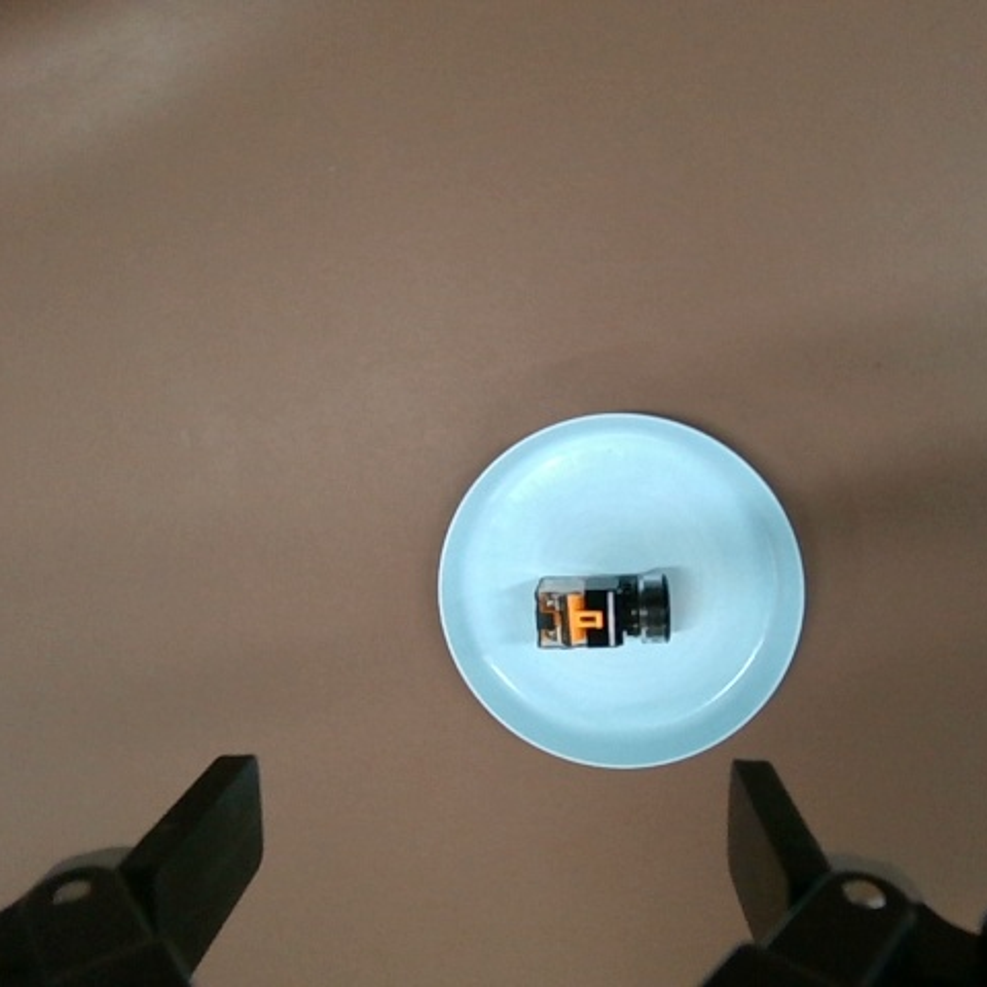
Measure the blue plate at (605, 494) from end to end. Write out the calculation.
Actual span ≈ 18.5 cm
Opposite edges: (439, 590), (802, 590)
Span in pixels = 802 - 439 = 363 px
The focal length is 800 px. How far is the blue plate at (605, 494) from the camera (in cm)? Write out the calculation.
Distance from the camera = focal length · actual span / span in pixels = 800 · 18.5 / 363 = 40.8 cm
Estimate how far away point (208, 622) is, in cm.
45.2
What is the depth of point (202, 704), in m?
0.460
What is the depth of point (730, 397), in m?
0.401
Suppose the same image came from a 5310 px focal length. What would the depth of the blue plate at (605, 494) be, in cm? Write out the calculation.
Distance from the camera = focal length · actual span / span in pixels = 5310 · 18.5 / 363 = 270.6 cm
